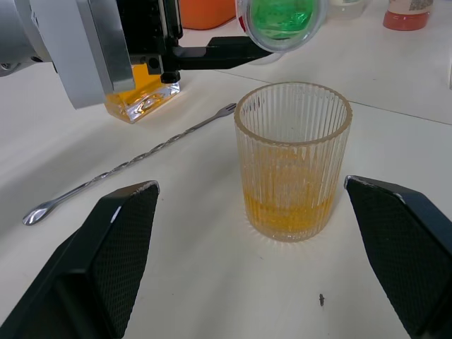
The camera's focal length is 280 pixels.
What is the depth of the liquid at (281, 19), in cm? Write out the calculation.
Physical size ≈ 2.9 cm
Edges: (253, 19), (308, 19)
Size in pixels = 308 - 253 = 55 px
Depth = focal length · physical size / size in pixels = 280 · 2.9 / 55 = 14.8 cm
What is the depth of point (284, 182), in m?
0.165
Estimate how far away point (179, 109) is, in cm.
35.9
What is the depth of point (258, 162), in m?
0.165
